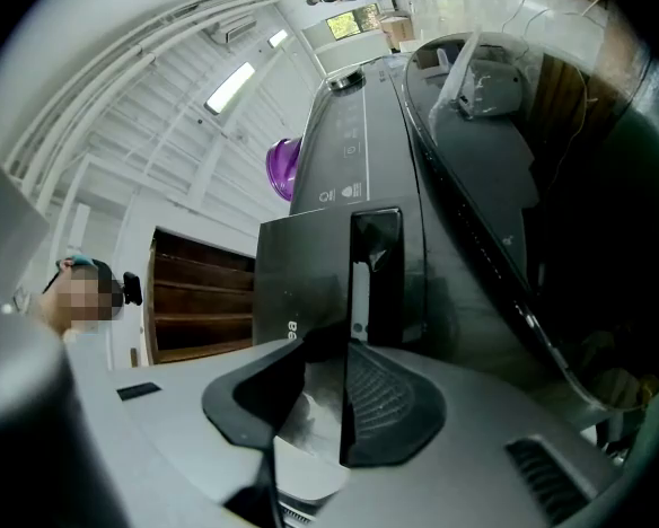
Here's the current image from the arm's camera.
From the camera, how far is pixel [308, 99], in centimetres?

Its depth is about 321.8 cm.

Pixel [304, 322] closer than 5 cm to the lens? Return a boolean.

false

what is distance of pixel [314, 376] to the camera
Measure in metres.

Depth: 0.101 m.

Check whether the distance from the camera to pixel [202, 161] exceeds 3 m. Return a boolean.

false

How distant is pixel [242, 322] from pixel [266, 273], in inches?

They're about 66.2 in apart.

